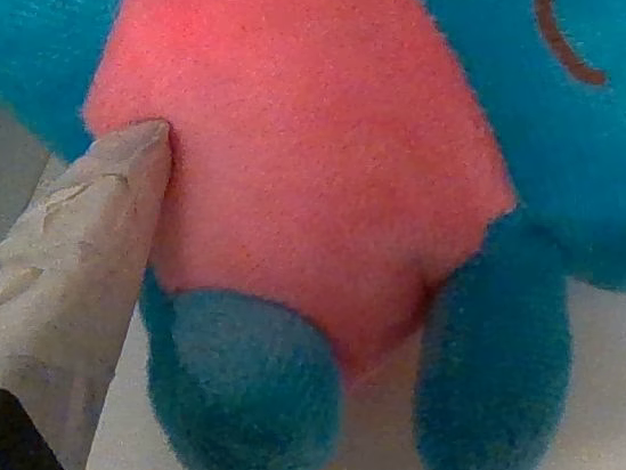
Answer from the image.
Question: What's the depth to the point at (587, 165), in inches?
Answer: 5.2in

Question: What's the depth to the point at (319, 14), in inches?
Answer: 5.3in

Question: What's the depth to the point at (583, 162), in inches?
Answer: 5.3in

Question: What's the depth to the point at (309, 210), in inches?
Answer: 5.3in

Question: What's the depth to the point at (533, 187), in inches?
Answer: 5.4in

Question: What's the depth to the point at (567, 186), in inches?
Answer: 5.3in

